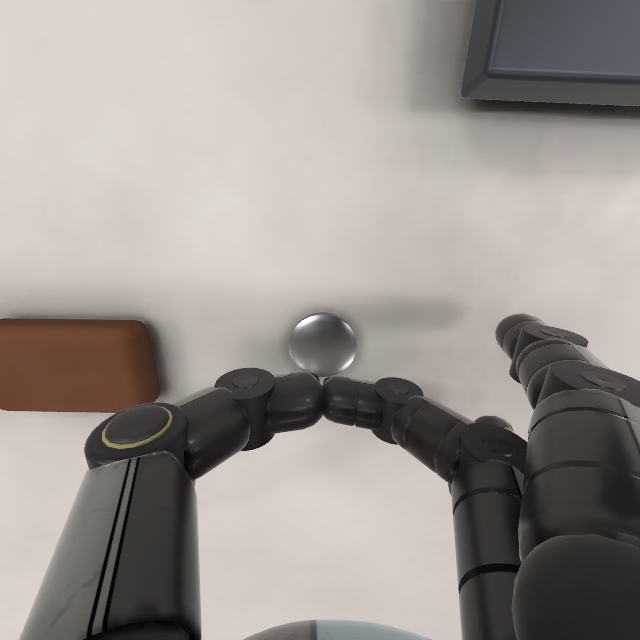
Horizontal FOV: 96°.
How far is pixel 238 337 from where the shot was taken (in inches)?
7.51

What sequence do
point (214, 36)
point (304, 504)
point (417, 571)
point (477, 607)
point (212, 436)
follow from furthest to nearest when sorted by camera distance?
point (417, 571)
point (304, 504)
point (214, 36)
point (212, 436)
point (477, 607)

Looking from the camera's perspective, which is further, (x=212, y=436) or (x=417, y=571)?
(x=417, y=571)

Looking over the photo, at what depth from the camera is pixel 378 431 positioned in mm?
127

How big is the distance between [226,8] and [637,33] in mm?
168

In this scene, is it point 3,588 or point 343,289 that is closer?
point 343,289

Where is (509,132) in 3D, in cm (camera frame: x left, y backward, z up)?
(-9.8, -15.0, 9.7)

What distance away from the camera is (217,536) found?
255mm

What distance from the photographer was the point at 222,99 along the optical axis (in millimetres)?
147

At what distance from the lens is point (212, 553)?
0.860ft

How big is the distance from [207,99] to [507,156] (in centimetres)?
15.9

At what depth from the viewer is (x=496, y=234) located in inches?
6.56

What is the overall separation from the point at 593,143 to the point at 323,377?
199 millimetres

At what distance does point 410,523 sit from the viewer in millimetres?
246

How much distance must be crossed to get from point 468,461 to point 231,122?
0.607 feet

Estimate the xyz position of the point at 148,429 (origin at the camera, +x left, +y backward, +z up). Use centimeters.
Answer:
(5.3, -8.9, -3.4)

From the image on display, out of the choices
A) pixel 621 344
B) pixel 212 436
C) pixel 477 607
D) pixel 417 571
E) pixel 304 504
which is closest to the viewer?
pixel 477 607

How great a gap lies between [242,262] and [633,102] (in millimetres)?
202

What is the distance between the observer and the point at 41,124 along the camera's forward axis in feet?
0.498

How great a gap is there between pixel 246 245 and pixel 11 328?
0.475 feet

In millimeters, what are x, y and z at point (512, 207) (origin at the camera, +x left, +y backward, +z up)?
(-108, -162, 63)

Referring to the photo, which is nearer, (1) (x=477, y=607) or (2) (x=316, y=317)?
(1) (x=477, y=607)

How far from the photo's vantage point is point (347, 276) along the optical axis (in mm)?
176
